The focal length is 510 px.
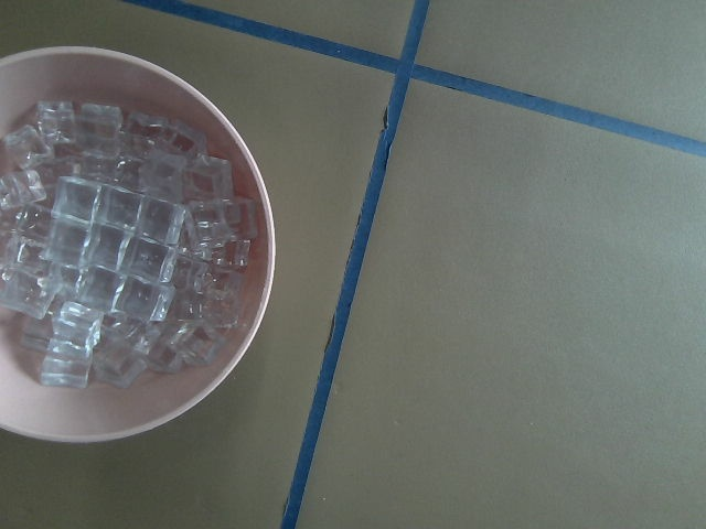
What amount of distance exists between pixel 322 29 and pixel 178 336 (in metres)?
0.227

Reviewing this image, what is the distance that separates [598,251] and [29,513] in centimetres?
44.2

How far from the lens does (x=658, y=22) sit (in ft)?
1.174

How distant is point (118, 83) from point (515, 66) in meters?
0.257

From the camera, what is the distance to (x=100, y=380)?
304mm

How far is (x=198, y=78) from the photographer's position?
35.0cm

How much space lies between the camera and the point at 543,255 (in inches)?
14.24

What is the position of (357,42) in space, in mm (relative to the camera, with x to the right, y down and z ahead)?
(2, -153, 352)

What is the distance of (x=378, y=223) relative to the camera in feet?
1.171

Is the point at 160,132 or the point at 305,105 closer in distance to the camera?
the point at 160,132

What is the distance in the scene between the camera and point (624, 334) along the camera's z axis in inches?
14.41

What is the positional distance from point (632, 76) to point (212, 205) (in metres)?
0.302

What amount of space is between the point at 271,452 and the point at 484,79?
30.1cm

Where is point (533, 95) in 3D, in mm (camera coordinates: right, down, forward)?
(125, -117, 357)

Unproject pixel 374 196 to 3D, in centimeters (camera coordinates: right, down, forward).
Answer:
(1.4, -4.6, 35.6)

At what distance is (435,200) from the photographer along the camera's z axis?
0.358 meters

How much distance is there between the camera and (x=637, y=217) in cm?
36.3

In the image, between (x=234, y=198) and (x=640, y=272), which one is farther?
(x=640, y=272)

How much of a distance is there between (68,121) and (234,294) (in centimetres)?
14.0

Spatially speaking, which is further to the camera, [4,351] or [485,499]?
[485,499]

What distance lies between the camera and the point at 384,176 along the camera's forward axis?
0.356 metres
